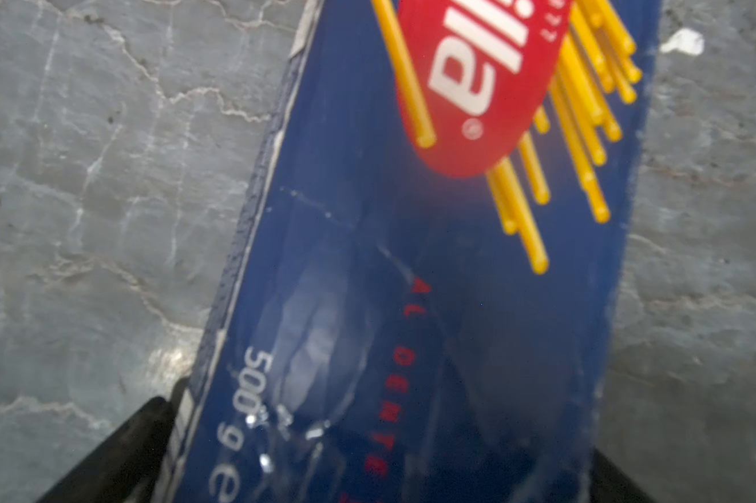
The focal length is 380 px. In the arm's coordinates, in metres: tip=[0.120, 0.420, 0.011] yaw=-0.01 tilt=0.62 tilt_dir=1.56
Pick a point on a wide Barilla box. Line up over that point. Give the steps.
Wide Barilla box: at (391, 402)
Going straight down, the gripper lands at: (345, 415)
Error right in the image ≈ 0.007 m
Error up in the image ≈ 0.013 m
Image right, in the arm's axes = (cos(yaw), sin(yaw)) = (cos(-0.01), sin(-0.01)) = (1.000, -0.010)
Image up, in the arm's axes = (-sin(yaw), cos(yaw)) = (0.010, 1.000)
Move = error right * image right + error up * image up = 0.007 * (1.000, -0.010) + 0.013 * (0.010, 1.000) = (0.007, 0.013) m
Target = tip + move = (0.120, 0.420) + (0.007, 0.013) = (0.127, 0.433) m
Distance to move = sqrt(0.007^2 + 0.013^2) = 0.015 m
Lined up already (within 0.02 m)? 0.015 < 0.02, so yes
